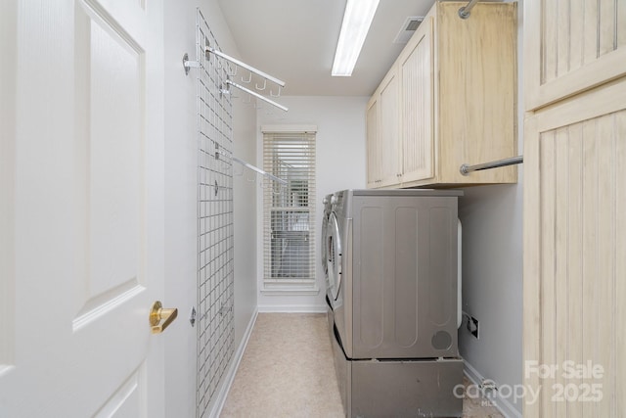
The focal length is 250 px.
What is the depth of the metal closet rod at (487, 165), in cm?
135.8
